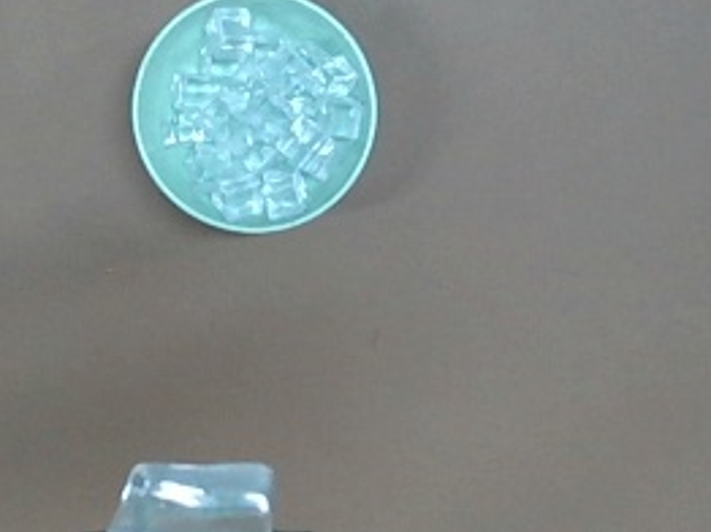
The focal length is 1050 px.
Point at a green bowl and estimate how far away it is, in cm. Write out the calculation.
Pixel: (253, 118)
Edges: (131, 112), (378, 112)
Span in pixels = 378 - 131 = 247 px
Actual span ~ 13.7 cm
Distance from the camera = focal length * actual span / span in pixels = 1050 * 13.7 / 247 = 58.2 cm
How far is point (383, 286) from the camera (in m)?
0.642
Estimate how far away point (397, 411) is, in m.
0.655
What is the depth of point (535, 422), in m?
0.654
